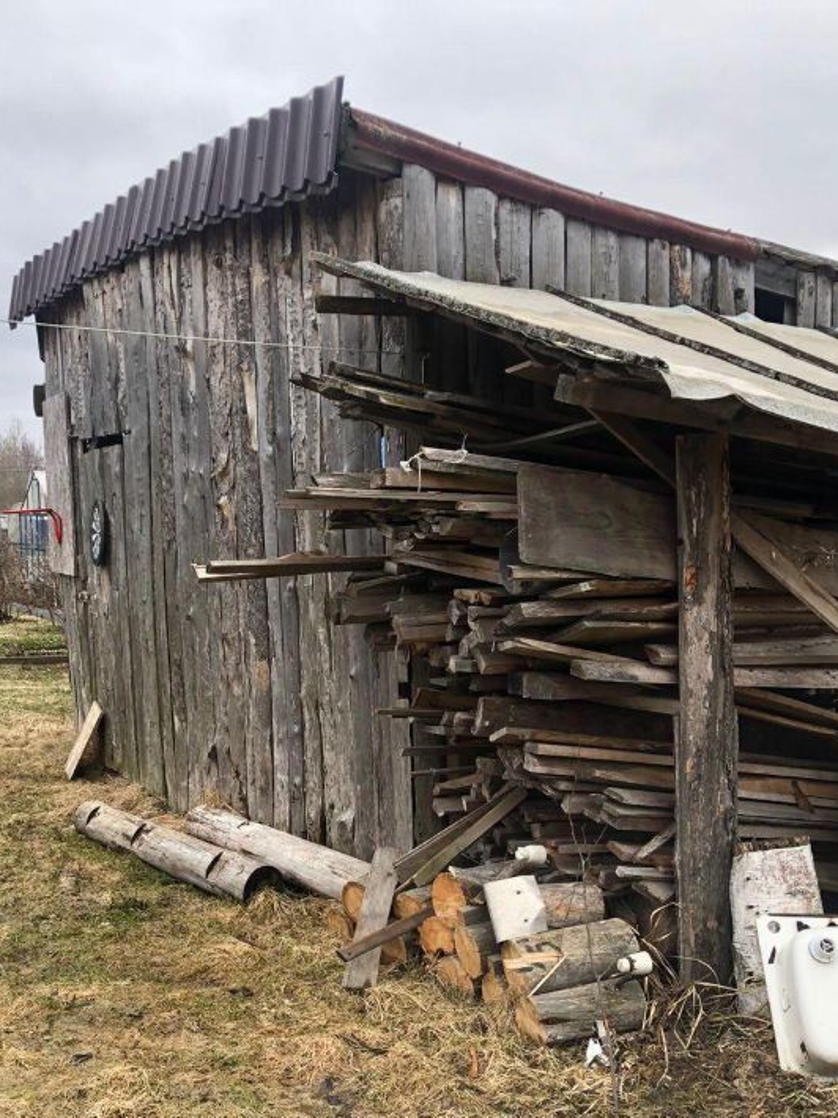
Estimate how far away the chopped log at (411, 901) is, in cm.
446.9
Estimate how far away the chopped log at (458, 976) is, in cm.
415.2
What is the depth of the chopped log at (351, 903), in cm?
469.9
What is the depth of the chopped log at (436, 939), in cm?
425.8
